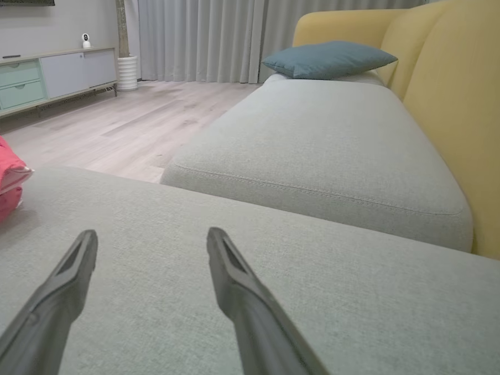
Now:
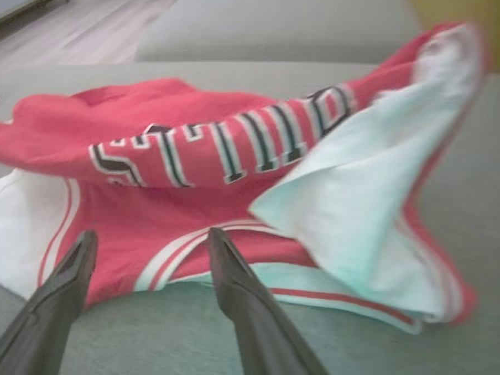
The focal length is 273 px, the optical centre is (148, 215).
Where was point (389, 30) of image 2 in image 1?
[430, 195]
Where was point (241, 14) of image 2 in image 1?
[275, 153]
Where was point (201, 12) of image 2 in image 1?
[235, 143]
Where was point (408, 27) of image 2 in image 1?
[449, 194]
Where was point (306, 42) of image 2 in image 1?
[341, 193]
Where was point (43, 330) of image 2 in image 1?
on the gripper
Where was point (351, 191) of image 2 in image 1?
out of view
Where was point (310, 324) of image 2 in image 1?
out of view
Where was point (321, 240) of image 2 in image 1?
out of view
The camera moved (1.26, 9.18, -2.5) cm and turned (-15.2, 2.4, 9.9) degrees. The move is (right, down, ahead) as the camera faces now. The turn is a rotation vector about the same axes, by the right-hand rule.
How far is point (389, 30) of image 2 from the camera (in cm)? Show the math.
Same point in image 1: (430, 195)
Lens distortion: too large to triangulate
Depth ~ 43.5 cm
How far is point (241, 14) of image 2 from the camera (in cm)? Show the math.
Same point in image 1: (275, 153)
Lens distortion: too large to triangulate
Depth ~ 53.1 cm
